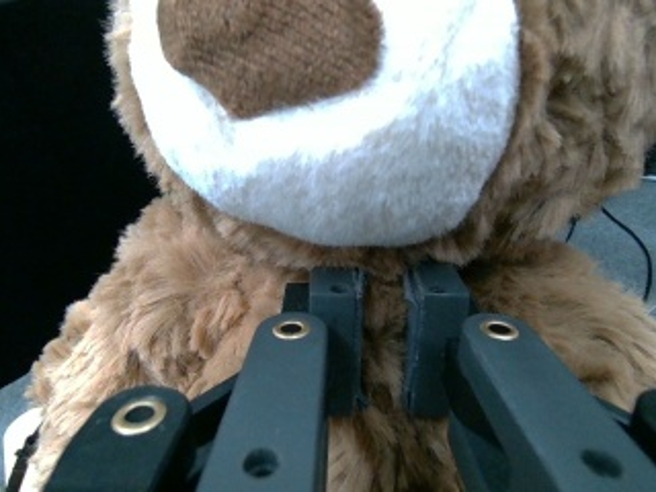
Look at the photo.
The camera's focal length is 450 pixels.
The range from the camera to the spot at (540, 402) is 6.0 cm.
The straight-line distance between the spot at (540, 402) and the spot at (23, 365) is 155.2 cm.
In this image, the depth of the spot at (42, 216) is roughly 112.8 cm.
